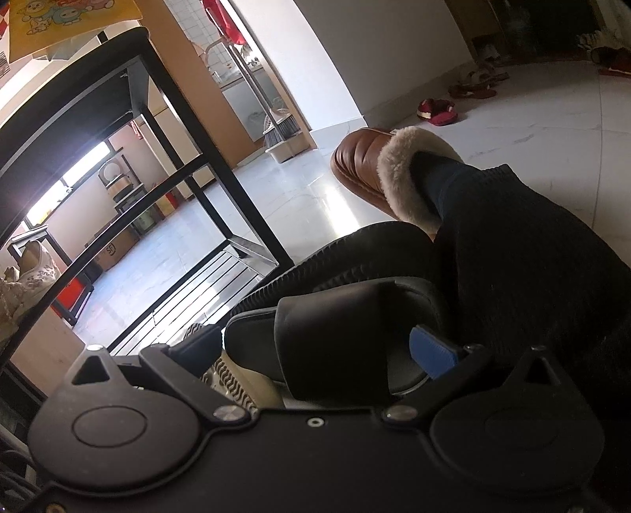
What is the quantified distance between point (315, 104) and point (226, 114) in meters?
1.711

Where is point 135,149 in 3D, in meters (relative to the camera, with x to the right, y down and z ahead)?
(-1.936, -1.188, 2.495)

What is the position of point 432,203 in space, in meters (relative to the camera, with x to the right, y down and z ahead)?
(0.139, -0.070, 0.330)

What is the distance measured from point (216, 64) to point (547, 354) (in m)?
3.191

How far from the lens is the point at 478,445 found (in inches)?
1.63

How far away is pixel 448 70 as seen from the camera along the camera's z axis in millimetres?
1117

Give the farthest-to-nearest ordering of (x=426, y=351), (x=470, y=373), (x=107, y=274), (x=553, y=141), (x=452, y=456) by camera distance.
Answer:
1. (x=107, y=274)
2. (x=553, y=141)
3. (x=426, y=351)
4. (x=470, y=373)
5. (x=452, y=456)

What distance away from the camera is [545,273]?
0.159 metres

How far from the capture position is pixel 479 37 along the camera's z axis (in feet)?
4.307

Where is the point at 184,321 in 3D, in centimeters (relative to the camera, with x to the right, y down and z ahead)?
(-30.2, 13.5, 60.4)

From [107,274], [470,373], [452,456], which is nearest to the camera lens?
[452,456]

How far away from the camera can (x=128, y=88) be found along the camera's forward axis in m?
0.373

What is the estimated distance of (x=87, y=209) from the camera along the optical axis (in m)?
2.269

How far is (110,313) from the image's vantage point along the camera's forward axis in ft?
3.605

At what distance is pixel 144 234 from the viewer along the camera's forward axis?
2610 mm

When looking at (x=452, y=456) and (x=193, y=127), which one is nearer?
(x=452, y=456)

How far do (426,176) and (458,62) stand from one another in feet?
4.599

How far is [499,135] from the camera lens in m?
0.564

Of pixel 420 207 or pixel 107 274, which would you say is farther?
pixel 107 274

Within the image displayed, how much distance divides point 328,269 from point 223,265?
485 mm

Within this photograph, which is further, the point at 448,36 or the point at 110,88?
the point at 448,36

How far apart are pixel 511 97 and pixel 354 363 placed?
3.502 ft

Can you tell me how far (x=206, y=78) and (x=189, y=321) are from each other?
8.479 feet
